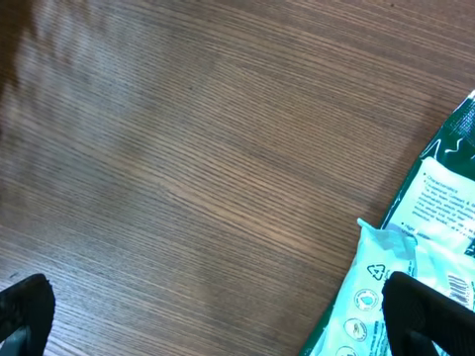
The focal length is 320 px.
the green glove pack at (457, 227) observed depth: 0.199 metres
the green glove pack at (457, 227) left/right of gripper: right
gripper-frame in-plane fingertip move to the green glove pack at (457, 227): right by 0.149 metres, down by 0.043 metres
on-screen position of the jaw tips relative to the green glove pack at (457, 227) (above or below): below
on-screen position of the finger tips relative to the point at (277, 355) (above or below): above
